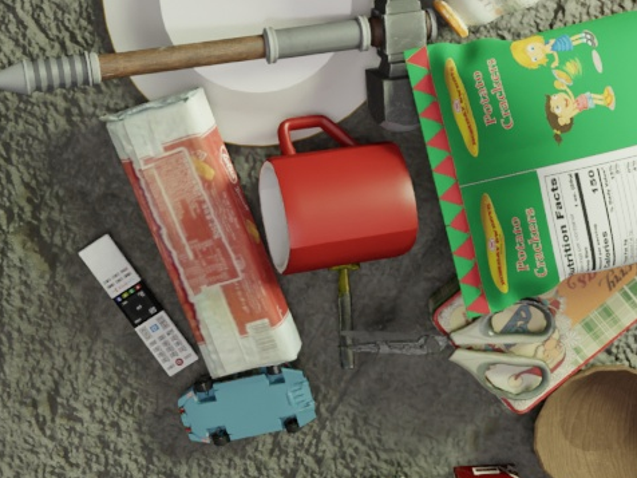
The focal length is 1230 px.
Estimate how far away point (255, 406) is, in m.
0.970
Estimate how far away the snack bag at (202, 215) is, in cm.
93.6
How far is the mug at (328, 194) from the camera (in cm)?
91.1
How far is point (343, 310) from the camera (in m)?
0.954
